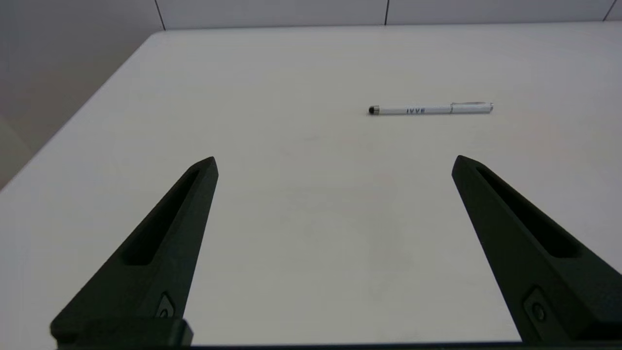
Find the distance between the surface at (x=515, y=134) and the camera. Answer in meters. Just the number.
0.328

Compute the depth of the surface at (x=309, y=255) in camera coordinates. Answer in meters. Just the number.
0.226

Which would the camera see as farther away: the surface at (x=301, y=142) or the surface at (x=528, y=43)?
surface at (x=528, y=43)

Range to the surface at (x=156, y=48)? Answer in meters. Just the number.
0.512

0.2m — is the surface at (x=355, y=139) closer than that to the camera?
no

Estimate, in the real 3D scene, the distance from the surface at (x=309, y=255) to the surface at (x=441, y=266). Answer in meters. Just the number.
0.093

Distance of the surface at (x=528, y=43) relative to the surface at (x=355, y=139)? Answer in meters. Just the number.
0.400

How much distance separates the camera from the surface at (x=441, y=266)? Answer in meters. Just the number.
0.218

